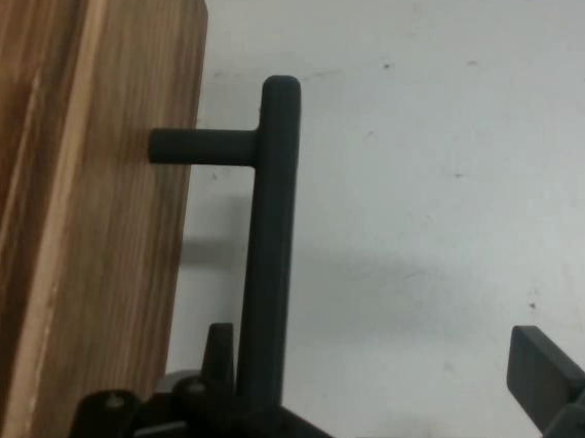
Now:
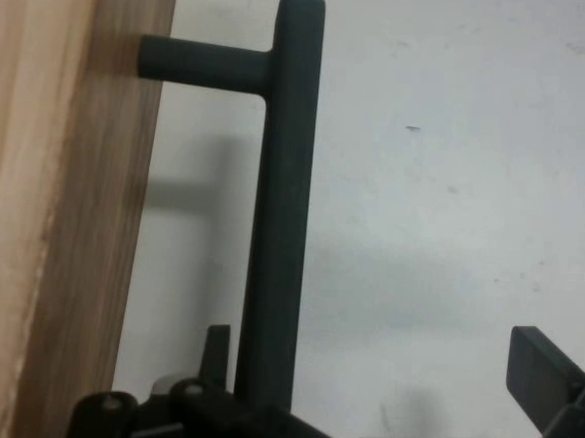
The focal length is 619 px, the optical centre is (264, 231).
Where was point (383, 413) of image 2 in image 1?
out of view
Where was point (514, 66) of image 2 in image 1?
out of view
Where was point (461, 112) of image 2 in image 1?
out of view
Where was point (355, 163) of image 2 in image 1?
out of view
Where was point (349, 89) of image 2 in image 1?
out of view
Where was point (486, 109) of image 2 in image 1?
out of view
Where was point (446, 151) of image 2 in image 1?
out of view
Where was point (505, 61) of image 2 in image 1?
out of view
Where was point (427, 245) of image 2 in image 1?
out of view
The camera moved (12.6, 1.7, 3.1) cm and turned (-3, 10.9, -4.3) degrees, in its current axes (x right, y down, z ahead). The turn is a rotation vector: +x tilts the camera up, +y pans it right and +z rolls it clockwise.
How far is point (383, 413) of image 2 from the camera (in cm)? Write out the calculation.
Match in image 1: out of view, so can't triangulate
Depth ≈ 24.3 cm
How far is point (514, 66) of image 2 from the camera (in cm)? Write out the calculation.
Match in image 1: out of view, so can't triangulate
Depth ≈ 28.9 cm
